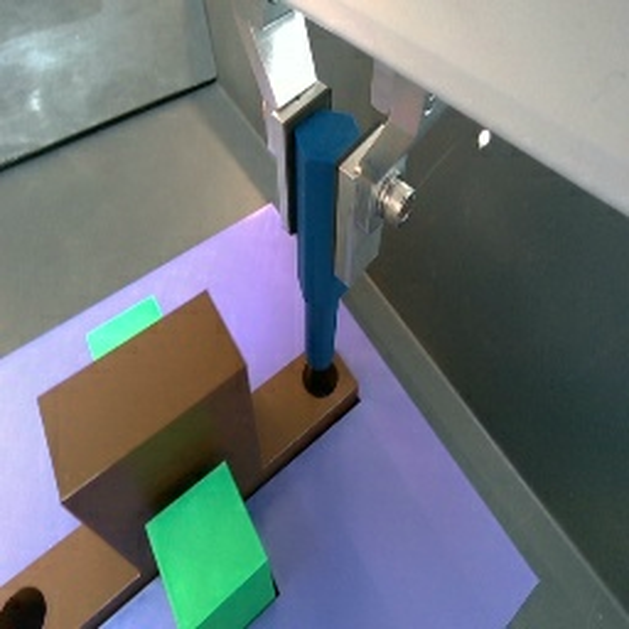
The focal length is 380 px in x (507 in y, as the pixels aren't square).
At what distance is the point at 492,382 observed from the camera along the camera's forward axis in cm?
25.0

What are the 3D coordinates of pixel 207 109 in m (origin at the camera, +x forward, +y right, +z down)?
(0.433, -0.113, -0.174)

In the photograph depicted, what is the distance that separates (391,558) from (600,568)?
13.9cm

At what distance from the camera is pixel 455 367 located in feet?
0.89

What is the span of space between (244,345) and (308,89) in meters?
0.12

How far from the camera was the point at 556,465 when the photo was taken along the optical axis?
0.23 meters

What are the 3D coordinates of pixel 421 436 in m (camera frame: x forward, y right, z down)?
(0.200, 0.060, 0.048)

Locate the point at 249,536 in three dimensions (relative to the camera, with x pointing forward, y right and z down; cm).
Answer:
(12.6, -1.9, 5.5)

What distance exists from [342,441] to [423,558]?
0.180 ft

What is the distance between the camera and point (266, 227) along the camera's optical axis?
0.27m

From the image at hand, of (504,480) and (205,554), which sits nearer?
(205,554)

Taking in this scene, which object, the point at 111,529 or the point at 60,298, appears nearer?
the point at 111,529

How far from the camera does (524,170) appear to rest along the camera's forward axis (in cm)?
21.2

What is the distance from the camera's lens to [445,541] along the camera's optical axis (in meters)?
0.18

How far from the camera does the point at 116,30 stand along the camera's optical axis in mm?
410

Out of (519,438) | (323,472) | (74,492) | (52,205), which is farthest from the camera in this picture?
(52,205)

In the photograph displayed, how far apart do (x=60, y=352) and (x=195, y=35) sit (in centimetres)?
34.3

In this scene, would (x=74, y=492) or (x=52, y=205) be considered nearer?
(x=74, y=492)

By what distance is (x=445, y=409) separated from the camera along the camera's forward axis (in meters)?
0.27

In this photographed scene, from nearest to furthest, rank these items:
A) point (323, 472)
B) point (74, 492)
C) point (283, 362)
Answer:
point (74, 492)
point (323, 472)
point (283, 362)

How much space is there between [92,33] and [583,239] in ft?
1.52

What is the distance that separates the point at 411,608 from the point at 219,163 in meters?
0.34

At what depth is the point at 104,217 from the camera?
0.35m
